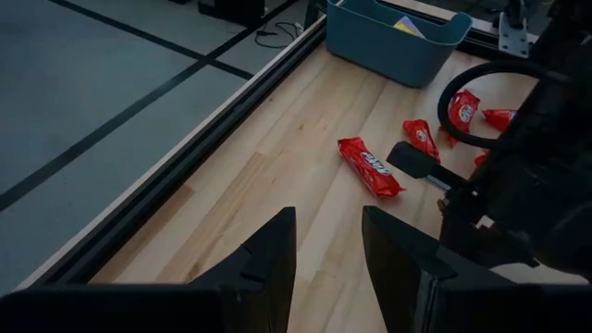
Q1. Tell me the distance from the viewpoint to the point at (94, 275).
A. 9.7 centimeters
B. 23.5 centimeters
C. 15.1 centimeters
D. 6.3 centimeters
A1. B. 23.5 centimeters

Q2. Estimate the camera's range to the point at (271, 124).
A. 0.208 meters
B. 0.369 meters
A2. B. 0.369 meters

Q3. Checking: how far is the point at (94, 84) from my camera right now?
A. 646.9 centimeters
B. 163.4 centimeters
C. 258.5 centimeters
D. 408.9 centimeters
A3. B. 163.4 centimeters

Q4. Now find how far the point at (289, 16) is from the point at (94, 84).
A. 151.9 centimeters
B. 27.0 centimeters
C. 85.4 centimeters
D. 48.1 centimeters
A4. A. 151.9 centimeters

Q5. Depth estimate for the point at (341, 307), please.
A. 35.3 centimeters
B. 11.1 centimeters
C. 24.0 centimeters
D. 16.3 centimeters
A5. C. 24.0 centimeters

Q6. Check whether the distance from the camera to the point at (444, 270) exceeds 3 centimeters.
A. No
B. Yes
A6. B. Yes

